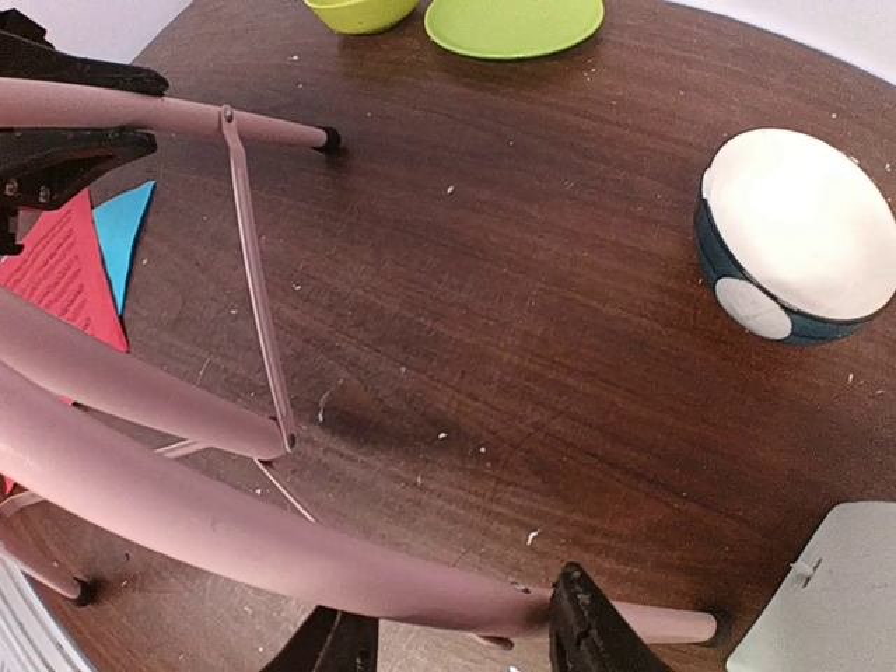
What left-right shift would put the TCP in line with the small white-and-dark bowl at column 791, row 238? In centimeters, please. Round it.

I'd say 19 cm to the right.

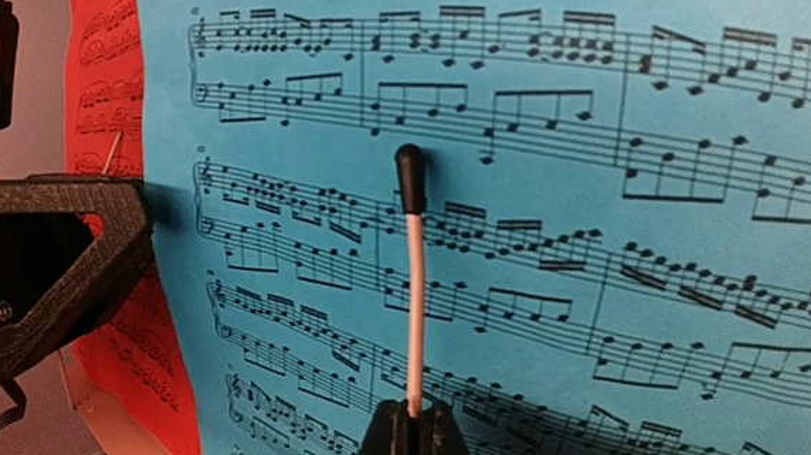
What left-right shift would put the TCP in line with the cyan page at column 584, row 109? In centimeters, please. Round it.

I'd say 3 cm to the right.

